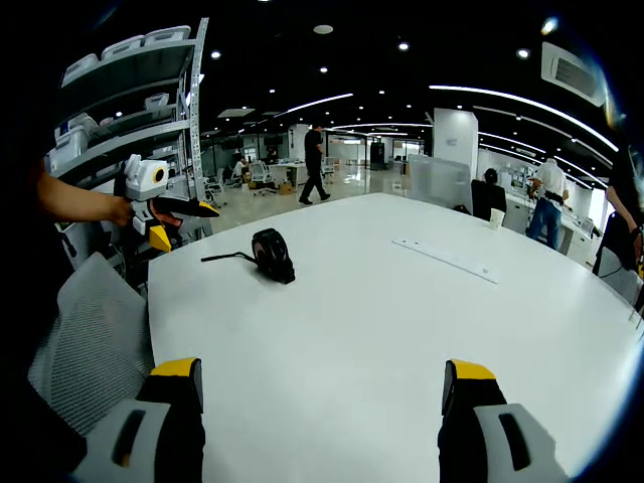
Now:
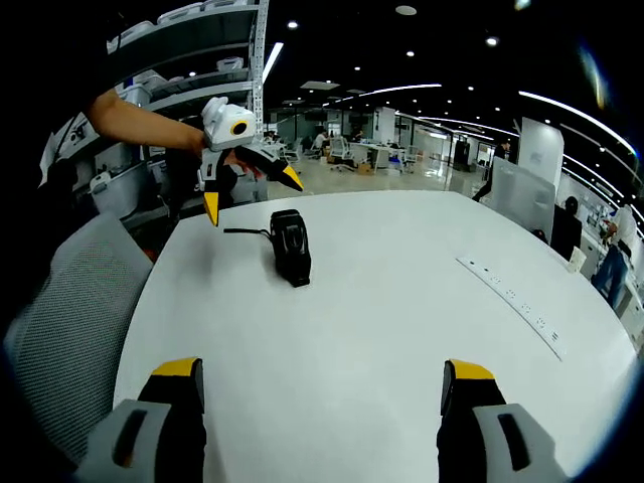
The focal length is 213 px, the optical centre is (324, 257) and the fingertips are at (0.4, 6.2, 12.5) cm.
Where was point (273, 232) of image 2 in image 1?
[260, 248]
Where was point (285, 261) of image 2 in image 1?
[275, 266]
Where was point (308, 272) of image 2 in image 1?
[293, 271]
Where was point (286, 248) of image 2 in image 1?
[274, 256]
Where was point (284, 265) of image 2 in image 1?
[274, 269]
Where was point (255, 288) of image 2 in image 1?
[254, 293]
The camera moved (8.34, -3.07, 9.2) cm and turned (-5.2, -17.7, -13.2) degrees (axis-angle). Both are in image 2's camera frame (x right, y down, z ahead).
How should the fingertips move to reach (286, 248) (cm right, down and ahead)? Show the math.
Same point in image 1: (274, 256)
Lens distortion: small
Without the rotation = (274, 256) rotated by (5.2, 17.7, 13.2) degrees = (344, 233)
Shift in x = 344 - 286 = 58 px
Pixels from centre = 344 - 324 = 20 px
Depth = (focal length · move right - pixels from centre · move ahead) / shift = (213 · 8.34 - 20 · 9.2) / 58 = (1776.42 - 184) / 58 = 1592.42 / 58 = 27.5 cm
Right of the camera = (x - centre x) · depth / focal length = (286 - 324) · 27.5 / 213 = -4.9 cm
Down from the camera = (y - centre y) · depth / focal length = (248 - 257) · 27.5 / 213 = -1.2 cm
Offset = (right, down, depth) - fingertips = (-4.9, -1.2, 27.5) - (0.4, 6.2, 12.5) = (-5.3, -7.4, 15.0) cm
Would the fingertips close on that exact spot? no
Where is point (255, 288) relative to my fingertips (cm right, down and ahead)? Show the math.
Same point in image 1: (254, 293)
Lens distortion: small
Without the rotation = (254, 293) rotated by (5.2, 17.7, 13.2) degrees = (318, 263)
Shift in x = 318 - 255 = 63 px
Pixels from centre = 318 - 324 = -6 px
Depth = (focal length · move right - pixels from centre · move ahead) / shift = (213 · 8.34 - (-6) · 9.2) / 63 = (1776.42 - (-55.2)) / 63 = 1831.62 / 63 = 29.1 cm
Right of the camera ≈ -9.9 cm
Down from the camera ≈ 4.5 cm
Offset = (right, down, depth) - fingertips = (-9.9, 4.5, 29.1) - (0.4, 6.2, 12.5) = (-10.3, -1.7, 16.6) cm
Would the fingertips close on that exact spot? no
